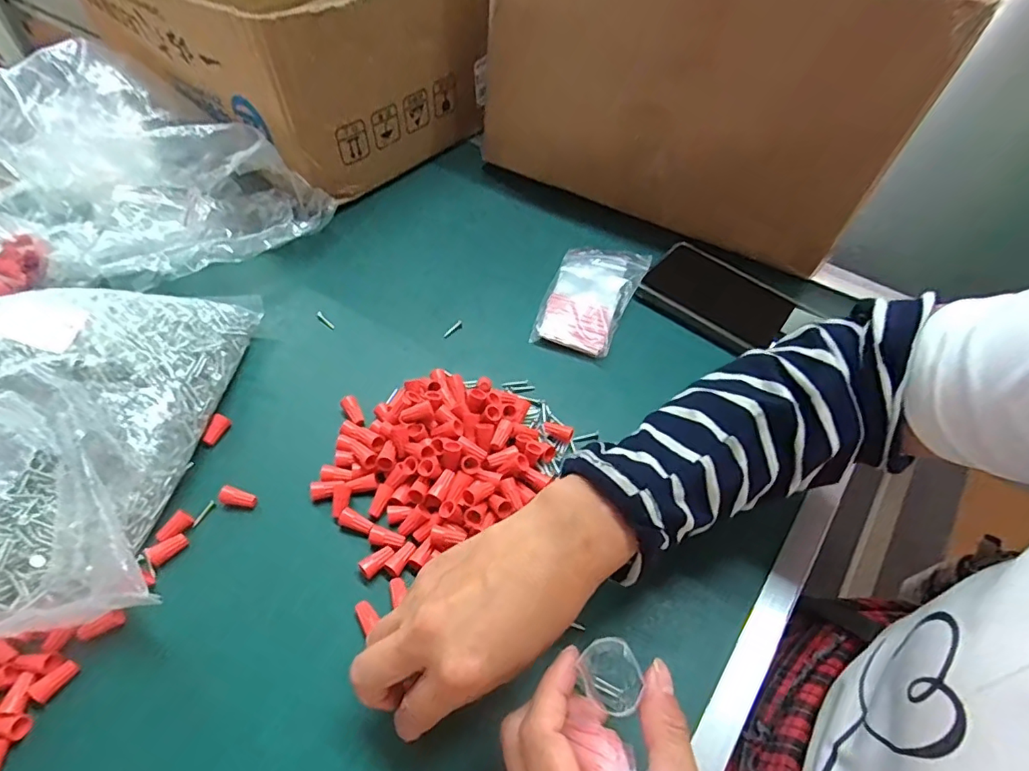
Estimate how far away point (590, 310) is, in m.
0.44
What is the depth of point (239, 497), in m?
0.35
